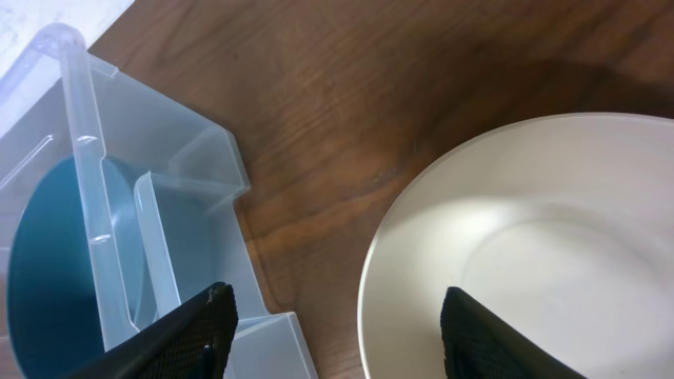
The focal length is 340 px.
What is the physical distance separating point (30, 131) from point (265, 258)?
179 mm

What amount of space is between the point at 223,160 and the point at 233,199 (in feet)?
0.110

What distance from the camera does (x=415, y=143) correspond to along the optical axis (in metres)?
0.222

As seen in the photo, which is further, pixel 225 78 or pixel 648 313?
pixel 225 78

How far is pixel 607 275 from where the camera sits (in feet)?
0.550

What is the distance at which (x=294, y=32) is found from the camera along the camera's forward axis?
0.280 metres

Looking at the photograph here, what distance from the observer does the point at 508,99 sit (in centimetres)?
20.0

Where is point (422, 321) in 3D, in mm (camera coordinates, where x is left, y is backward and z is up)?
(-48, -186, -73)

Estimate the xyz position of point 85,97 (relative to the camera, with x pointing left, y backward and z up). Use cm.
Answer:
(12.4, -16.9, 4.5)

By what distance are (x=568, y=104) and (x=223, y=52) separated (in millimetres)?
277

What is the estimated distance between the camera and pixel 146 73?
368mm

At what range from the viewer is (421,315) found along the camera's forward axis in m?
0.186

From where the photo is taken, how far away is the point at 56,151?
246mm

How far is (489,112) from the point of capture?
0.204 m

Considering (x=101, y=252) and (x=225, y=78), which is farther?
(x=225, y=78)

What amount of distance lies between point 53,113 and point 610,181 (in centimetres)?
31.5
